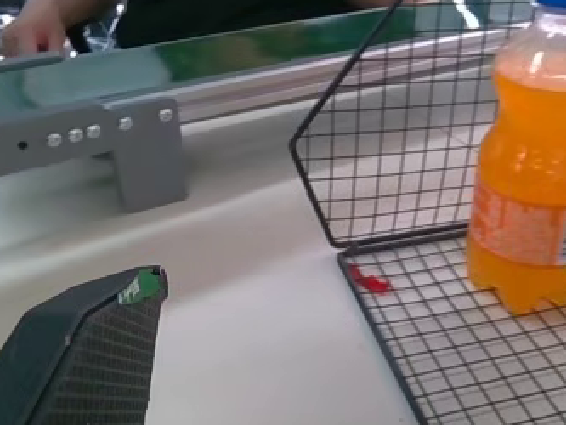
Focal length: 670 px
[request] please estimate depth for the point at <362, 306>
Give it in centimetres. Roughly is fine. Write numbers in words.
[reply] thirty-three centimetres
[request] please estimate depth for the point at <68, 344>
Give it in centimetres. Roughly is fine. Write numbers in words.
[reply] seven centimetres
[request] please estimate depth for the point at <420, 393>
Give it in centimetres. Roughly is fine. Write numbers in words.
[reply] twenty-eight centimetres
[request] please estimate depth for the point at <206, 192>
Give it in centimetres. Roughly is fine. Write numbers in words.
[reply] forty-five centimetres
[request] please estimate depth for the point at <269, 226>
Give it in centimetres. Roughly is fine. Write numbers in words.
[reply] forty-one centimetres
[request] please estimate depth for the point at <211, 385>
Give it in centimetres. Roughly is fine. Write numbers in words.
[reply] twenty-nine centimetres
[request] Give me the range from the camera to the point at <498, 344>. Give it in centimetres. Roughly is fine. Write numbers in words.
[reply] thirty centimetres
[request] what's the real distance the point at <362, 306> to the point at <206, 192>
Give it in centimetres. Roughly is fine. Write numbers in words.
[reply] sixteen centimetres
